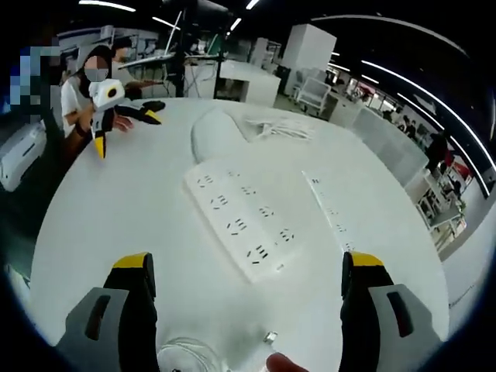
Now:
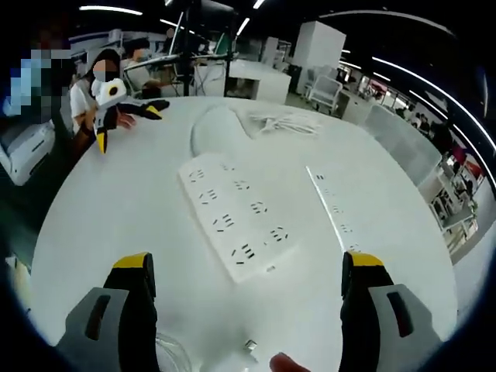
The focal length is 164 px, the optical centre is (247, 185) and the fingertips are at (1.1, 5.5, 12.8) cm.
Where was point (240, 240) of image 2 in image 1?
[254, 242]
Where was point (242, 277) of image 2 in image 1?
[257, 276]
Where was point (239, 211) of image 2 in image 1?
[249, 215]
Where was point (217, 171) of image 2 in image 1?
[224, 177]
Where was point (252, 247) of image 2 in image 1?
[265, 248]
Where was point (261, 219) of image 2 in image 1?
[269, 222]
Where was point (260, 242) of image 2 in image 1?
[271, 243]
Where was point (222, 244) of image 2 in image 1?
[236, 246]
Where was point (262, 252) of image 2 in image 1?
[274, 252]
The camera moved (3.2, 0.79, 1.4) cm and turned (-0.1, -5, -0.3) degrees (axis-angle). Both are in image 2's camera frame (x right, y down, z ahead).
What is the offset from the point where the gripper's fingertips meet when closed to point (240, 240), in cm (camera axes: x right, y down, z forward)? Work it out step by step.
Same point in image 1: (254, 242)
Lens distortion: small
Corrected for the turn = (254, 242) rotated by (0.1, 5, 0.3) degrees = (268, 242)
Shift in x = 268 − 240 = 28 px
Pixels from centre = 268 − 247 = 21 px
Depth = (focal length × move right − pixels from centre × move ahead) / shift = (164 × 3.2 − 21 × 1.4) / 28 = (524.8 − 29.4) / 28 = 495.4 / 28 = 17.7 cm
Right of the camera ≈ -0.8 cm
Down from the camera ≈ 6.2 cm
Offset = (right, down, depth) − fingertips = (-0.8, 6.2, 17.7) − (1.1, 5.5, 12.8) = (-1.9, 0.7, 4.9) cm
Between the fingers? no
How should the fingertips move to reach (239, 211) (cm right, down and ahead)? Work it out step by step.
Same point in image 1: (249, 215)
Lens distortion: small
Corrected for the turn = (249, 215) rotated by (0.1, 5, 0.3) degrees = (263, 215)
Shift in x = 263 − 239 = 24 px
Pixels from centre = 263 − 247 = 16 px
Depth = (focal length × move right − pixels from centre × move ahead) / shift = (164 × 3.2 − 16 × 1.4) / 24 = (524.8 − 22.4) / 24 = 502.4 / 24 = 20.9 cm
Right of the camera = (x − centre x) × depth / focal length = (239 − 247) × 20.9 / 164 = -1.0 cm
Down from the camera = (y − centre y) × depth / focal length = (211 − 185) × 20.9 / 164 = 3.3 cm
Offset = (right, down, depth) − fingertips = (-1.0, 3.3, 20.9) − (1.1, 5.5, 12.8) = (-2.1, -2.2, 8.1) cm
Between the fingers? no
